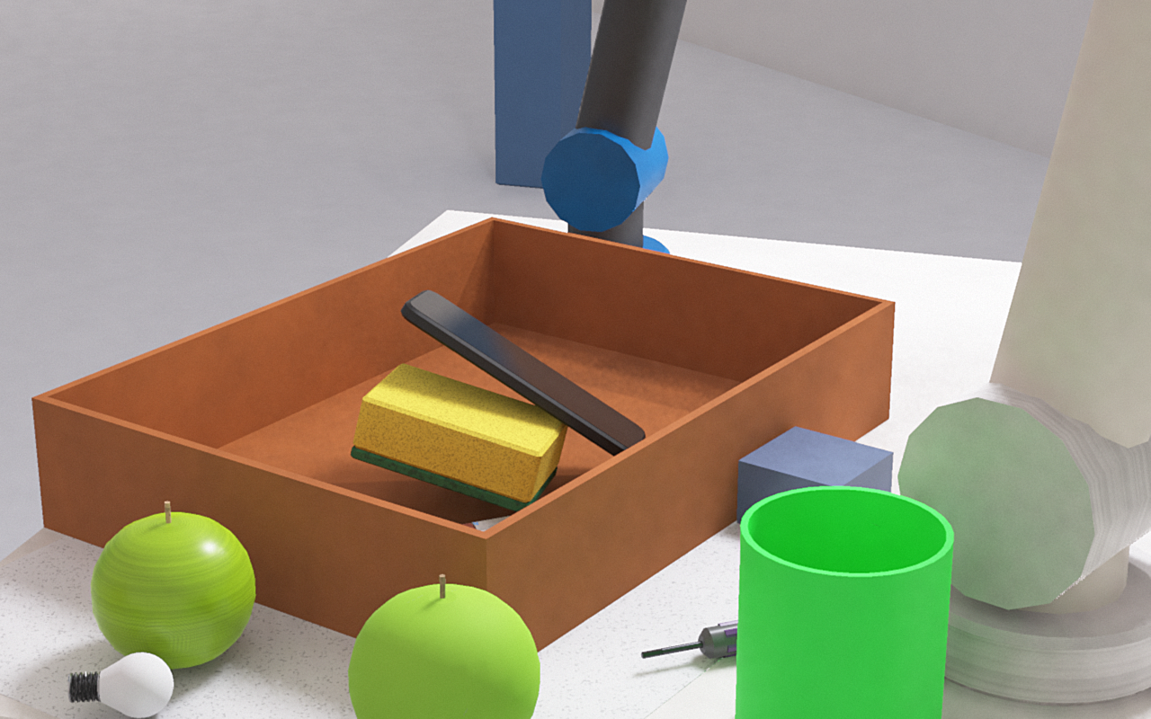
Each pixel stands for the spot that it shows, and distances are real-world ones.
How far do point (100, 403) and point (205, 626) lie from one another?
0.744ft

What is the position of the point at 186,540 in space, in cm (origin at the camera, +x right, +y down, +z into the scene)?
(-17.8, 8.3, 99.5)

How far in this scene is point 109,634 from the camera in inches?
39.34

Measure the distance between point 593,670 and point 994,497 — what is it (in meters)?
0.204

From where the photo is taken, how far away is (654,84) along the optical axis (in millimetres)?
1449

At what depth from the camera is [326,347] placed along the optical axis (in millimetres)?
1324

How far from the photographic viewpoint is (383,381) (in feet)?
3.828

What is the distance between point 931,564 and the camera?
900mm

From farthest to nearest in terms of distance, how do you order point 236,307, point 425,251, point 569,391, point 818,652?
point 236,307 > point 425,251 > point 569,391 > point 818,652

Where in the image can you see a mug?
(843, 617)

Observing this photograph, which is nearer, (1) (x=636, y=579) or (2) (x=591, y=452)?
(1) (x=636, y=579)

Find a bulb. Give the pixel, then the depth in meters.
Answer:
(126, 686), 0.962 meters

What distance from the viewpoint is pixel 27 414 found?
9.810 feet

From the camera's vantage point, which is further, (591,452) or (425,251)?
(425,251)

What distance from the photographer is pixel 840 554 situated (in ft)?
3.220

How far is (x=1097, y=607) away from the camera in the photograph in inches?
39.50

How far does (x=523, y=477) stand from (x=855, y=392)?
9.31 inches

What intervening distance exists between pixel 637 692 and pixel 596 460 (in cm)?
26.3

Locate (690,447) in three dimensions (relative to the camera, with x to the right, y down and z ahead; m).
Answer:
(0.059, 0.045, 1.117)
